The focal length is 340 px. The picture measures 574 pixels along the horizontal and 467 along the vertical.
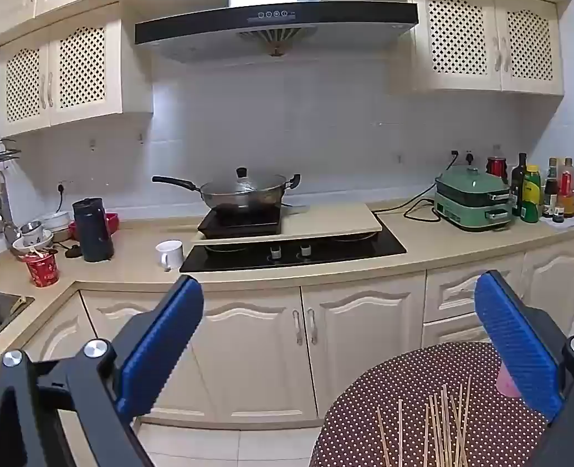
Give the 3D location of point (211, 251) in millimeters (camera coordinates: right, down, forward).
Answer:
(-274, 70, 1234)

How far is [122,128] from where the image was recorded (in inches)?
56.15

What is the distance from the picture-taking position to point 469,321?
1111mm

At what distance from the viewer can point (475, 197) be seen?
43.37 inches

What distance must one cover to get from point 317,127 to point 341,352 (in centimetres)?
92.4

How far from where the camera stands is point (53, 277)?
3.315ft

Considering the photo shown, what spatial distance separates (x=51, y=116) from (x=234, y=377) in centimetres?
123.7

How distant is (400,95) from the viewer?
53.94 inches

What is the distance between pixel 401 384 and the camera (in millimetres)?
657

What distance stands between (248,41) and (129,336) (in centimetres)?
123.1

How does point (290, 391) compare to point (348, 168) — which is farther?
point (348, 168)

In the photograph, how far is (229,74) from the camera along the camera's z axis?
4.440 feet

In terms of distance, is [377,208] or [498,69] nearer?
[498,69]

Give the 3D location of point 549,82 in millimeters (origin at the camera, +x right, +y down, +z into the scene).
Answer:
(1104, -608, 1029)

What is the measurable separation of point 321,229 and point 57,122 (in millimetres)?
1136

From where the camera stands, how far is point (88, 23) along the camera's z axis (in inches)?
38.86

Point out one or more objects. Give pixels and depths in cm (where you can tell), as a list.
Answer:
- cup (509,384)
- chopsticks (440,445): 48.0 cm
